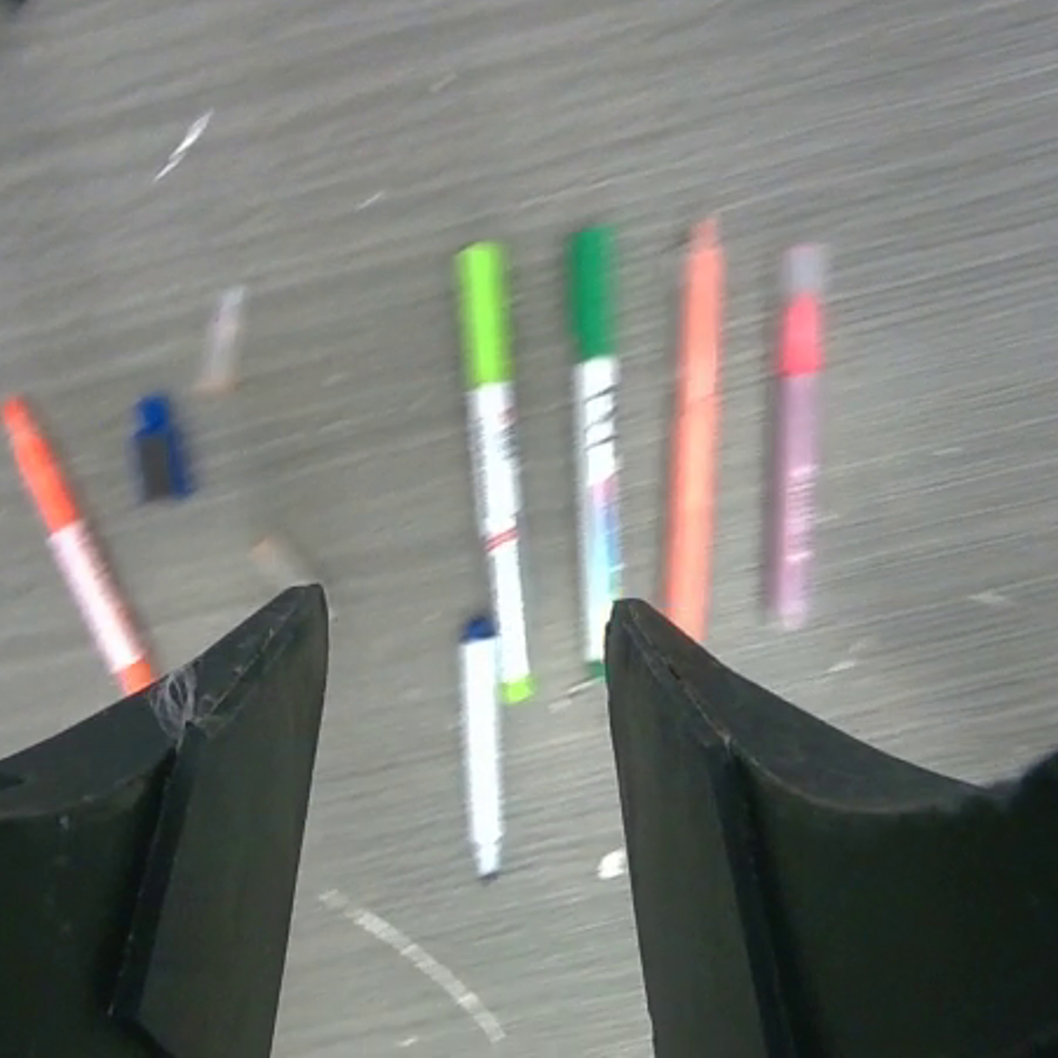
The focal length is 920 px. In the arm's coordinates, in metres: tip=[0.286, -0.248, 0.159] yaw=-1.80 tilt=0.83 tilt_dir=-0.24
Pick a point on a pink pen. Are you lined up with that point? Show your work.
Pink pen: at (801, 353)
Where the gripper would land if lowered straight down: (458, 530)
Gap right in the picture ≈ 0.106 m
Gap up in the picture ≈ 0.057 m
Picture right, in the arm's axes = (cos(yaw), sin(yaw)) = (cos(-1.80), sin(-1.80)) = (-0.227, -0.974)
Picture up, in the arm's axes = (-sin(yaw), cos(yaw)) = (0.974, -0.227)
Move = gap right × picture right + gap up × picture up = 0.106 × (-0.227, -0.974) + 0.057 × (0.974, -0.227) = (0.031, -0.116) m
New position = tip + move = (0.286, -0.248) + (0.031, -0.116) = (0.317, -0.364) m
Distance to move = √(0.031² + (-0.116)²) = 0.120 m
Lined up (within 0.02 m)? 0.120 ≥ 0.02, so no
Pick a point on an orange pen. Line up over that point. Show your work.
Orange pen: at (71, 540)
Where the gripper would land if lowered straight down: (458, 530)
Gap right in the picture ≈ -0.123 m
Gap up in the picture ≈ -0.004 m
Picture right, in the arm's axes = (cos(yaw), sin(yaw)) = (cos(-1.80), sin(-1.80)) = (-0.227, -0.974)
Picture up, in the arm's axes = (-sin(yaw), cos(yaw)) = (0.974, -0.227)
Move = gap right × picture right + gap up × picture up = -0.123 × (-0.227, -0.974) + (-0.004) × (0.974, -0.227) = (0.024, 0.121) m
New position = tip + move = (0.286, -0.248) + (0.024, 0.121) = (0.310, -0.127) m
Distance to move = √(0.024² + 0.121²) = 0.123 m
Already lined up (within 0.02 m)? 0.123 ≥ 0.02, so no
